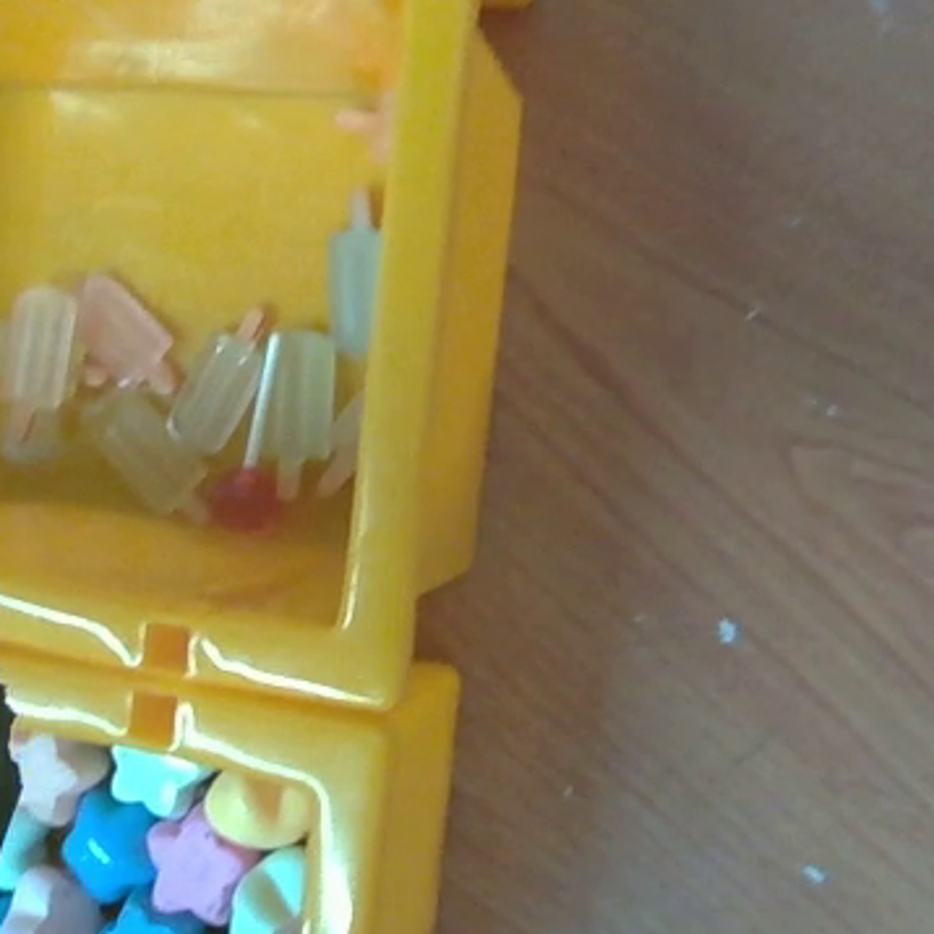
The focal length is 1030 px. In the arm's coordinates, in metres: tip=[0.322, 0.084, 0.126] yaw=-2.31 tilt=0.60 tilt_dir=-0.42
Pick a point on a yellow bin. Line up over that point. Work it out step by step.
Yellow bin: at (32, 79)
Spot straight below the gripper: (629, 581)
Offset right in the picture ≈ -0.139 m
Offset up in the picture ≈ 0.114 m
Picture right, in the arm's axes = (cos(yaw), sin(yaw)) = (cos(-2.31), sin(-2.31)) = (-0.674, -0.739)
Picture up, in the arm's axes = (-sin(yaw), cos(yaw)) = (0.739, -0.674)
Move = offset right · picture right + offset up · picture up = -0.139 · (-0.674, -0.739) + 0.114 · (0.739, -0.674) = (0.178, 0.026) m
Goal = tip + move = (0.322, 0.084) + (0.178, 0.026) = (0.500, 0.110) m
Length of the move = √(0.178² + 0.026²) = 0.180 m
Lined up already (within 0.02 m)? 0.180 ≥ 0.02, so no
